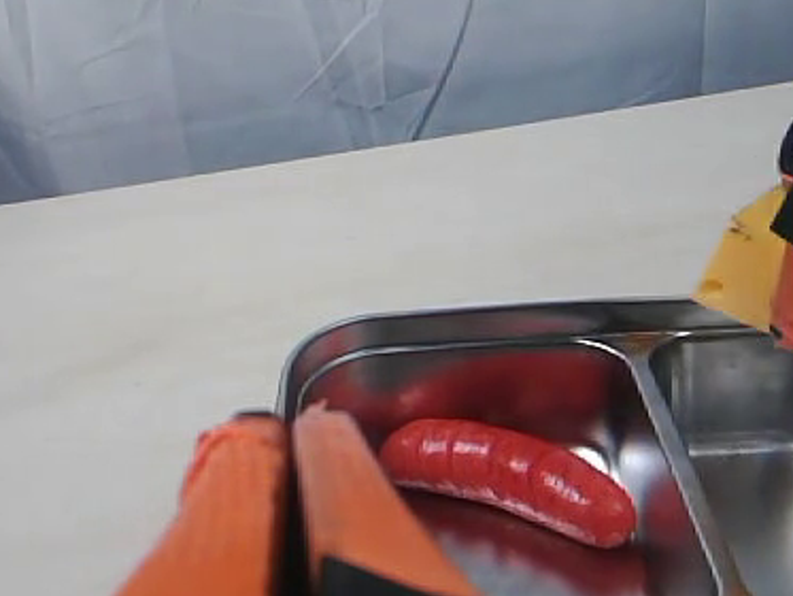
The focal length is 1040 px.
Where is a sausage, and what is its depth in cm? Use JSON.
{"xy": [466, 460], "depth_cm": 39.3}
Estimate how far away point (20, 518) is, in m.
0.425
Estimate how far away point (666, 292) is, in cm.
51.9
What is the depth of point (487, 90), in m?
0.808
